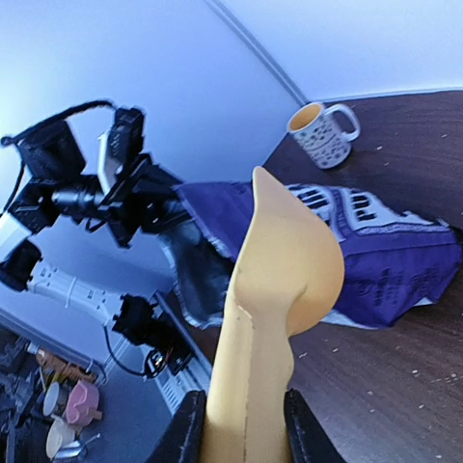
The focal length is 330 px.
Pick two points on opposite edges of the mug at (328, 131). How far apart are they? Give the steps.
Actual size ~ 13.3 cm
Edges: (306, 105), (348, 154)
Size in pixels = sqrt((348 - 306)**2 + (154 - 105)**2) = 65 px
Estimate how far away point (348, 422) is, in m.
0.341
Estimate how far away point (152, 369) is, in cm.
67.5
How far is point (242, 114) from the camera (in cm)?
90.2
